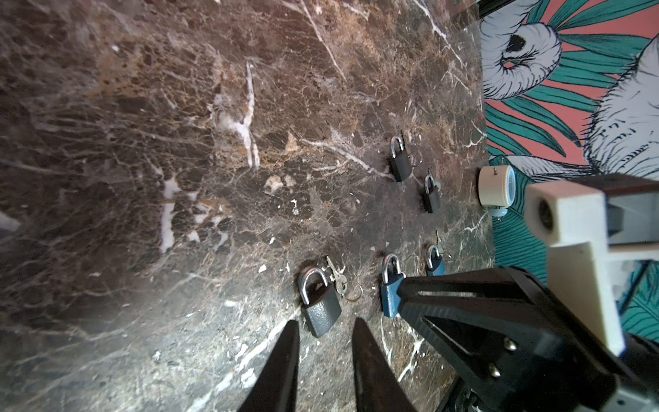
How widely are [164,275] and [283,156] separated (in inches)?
4.21

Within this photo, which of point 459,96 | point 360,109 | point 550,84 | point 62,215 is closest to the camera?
point 62,215

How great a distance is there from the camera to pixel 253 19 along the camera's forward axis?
0.171m

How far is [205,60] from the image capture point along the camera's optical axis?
5.83 inches

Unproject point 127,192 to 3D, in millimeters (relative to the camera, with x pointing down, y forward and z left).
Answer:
(-3, 121, 102)

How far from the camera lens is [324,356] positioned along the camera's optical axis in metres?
0.206

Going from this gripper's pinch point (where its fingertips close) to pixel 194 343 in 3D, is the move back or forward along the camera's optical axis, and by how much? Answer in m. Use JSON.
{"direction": "forward", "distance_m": 0.045}

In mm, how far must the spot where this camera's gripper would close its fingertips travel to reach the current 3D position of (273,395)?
37

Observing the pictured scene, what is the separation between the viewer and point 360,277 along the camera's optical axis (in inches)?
9.53

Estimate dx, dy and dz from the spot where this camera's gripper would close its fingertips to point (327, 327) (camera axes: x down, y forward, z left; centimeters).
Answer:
(5.1, 10.1, -0.5)

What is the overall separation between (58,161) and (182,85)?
69 mm

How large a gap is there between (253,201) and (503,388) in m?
0.197

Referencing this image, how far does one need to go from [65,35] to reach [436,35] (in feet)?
1.526

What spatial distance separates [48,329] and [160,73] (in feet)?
0.420

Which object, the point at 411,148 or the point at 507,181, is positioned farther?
the point at 507,181

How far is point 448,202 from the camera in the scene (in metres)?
0.405

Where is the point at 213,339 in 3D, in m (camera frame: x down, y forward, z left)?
(0.083, 0.146, 0.069)

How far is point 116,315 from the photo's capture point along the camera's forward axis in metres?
0.117

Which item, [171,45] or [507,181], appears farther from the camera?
[507,181]

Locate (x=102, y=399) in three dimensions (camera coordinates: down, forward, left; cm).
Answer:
(9.1, 11.2, 10.7)

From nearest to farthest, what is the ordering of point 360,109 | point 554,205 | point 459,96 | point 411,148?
point 554,205, point 360,109, point 411,148, point 459,96

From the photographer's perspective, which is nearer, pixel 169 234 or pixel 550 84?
pixel 169 234

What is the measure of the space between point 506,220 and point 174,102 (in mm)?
763

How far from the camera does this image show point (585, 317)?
135 millimetres

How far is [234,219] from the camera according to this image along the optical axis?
0.157 m

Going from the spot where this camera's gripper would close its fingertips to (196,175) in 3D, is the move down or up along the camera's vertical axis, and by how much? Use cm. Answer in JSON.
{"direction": "up", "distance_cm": 6.4}

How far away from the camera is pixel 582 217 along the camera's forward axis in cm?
12.0
